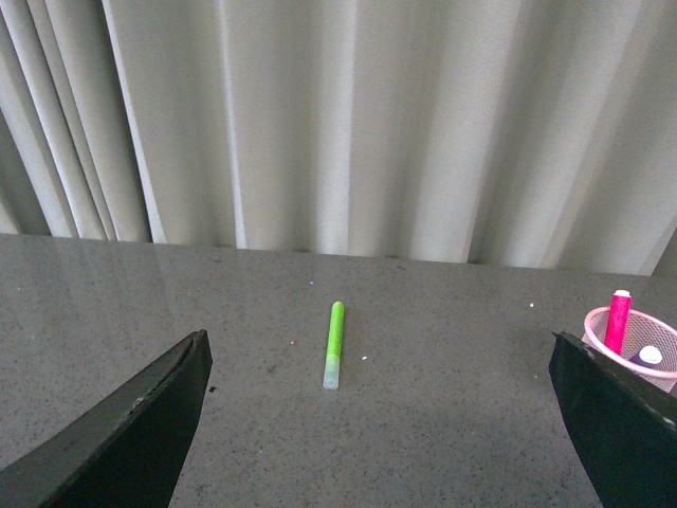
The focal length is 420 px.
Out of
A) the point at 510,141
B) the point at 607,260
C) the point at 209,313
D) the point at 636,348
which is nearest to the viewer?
the point at 636,348

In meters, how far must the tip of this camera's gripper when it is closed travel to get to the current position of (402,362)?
0.40

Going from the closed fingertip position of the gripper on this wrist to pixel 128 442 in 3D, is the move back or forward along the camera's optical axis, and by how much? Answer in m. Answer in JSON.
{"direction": "back", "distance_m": 0.034}

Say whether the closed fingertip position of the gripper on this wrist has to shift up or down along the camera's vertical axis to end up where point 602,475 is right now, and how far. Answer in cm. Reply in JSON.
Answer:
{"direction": "down", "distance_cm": 2.2}

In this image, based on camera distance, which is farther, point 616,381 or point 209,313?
point 209,313

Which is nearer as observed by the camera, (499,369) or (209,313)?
(499,369)

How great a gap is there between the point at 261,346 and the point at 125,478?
43.6cm

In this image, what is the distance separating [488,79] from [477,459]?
1.431 feet

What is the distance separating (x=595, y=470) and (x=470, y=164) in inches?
21.47

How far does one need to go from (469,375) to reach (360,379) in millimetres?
123

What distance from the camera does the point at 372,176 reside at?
614 mm

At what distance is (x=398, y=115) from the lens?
576 millimetres

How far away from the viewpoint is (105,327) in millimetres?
514

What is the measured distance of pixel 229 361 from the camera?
18.54 inches

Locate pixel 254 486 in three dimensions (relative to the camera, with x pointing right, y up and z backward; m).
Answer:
(-0.070, -0.188, -0.349)

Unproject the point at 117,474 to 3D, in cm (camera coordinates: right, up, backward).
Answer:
(-3.4, -3.4, -6.5)

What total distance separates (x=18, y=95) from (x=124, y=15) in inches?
7.90

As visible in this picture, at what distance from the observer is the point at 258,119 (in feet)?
1.91

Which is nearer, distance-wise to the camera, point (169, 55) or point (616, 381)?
point (616, 381)

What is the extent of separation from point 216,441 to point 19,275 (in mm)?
436

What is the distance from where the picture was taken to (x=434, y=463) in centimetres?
37.3

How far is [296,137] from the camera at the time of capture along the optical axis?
61.2 centimetres

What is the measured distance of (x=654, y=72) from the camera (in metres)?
0.54

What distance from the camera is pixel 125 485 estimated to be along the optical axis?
6.8cm

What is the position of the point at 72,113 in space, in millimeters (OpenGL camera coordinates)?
(-365, 201, -573)

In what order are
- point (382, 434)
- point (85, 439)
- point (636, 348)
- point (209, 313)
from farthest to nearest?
point (209, 313) → point (636, 348) → point (382, 434) → point (85, 439)

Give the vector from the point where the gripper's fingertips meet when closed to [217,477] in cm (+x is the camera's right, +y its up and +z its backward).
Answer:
(-11.1, -16.3, -25.3)
